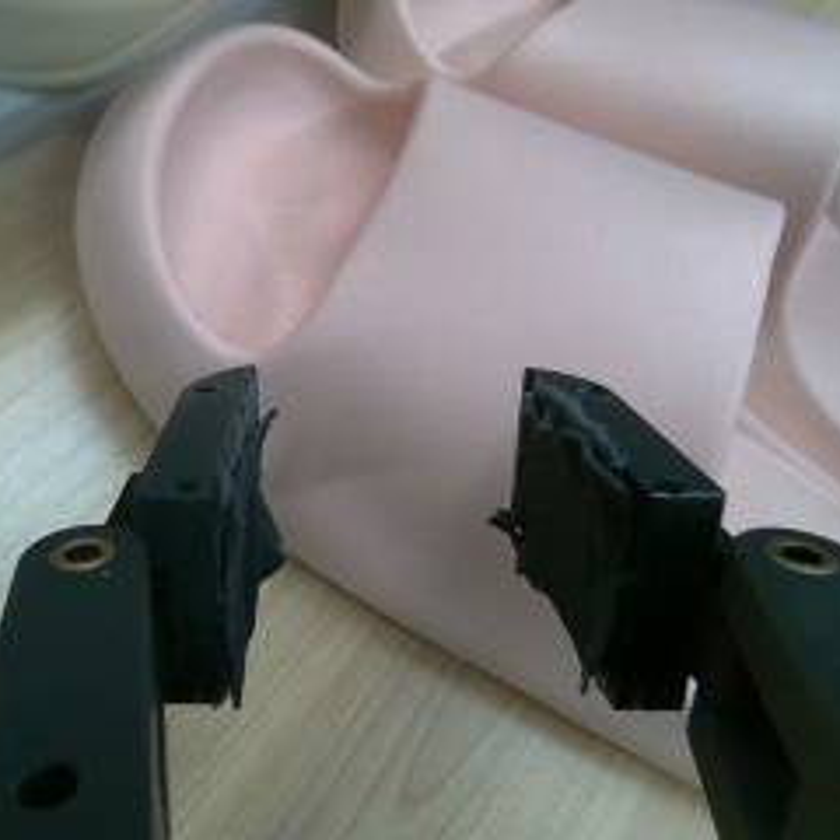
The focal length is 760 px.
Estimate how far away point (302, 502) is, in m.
0.15
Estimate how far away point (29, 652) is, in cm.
6.1
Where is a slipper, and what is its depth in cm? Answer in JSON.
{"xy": [316, 176], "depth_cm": 17.7}
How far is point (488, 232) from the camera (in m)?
0.14
